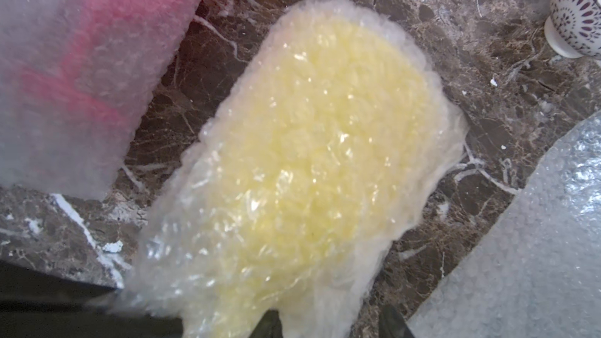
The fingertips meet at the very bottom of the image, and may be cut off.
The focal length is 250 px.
the bubble wrap tube at (559, 317) approach depth from the jaw tips (centimeters) = 6.2
the bubble wrap tube at (559, 317) horizontal offset from tool tip (centimeters; count right as positive) = 16.7
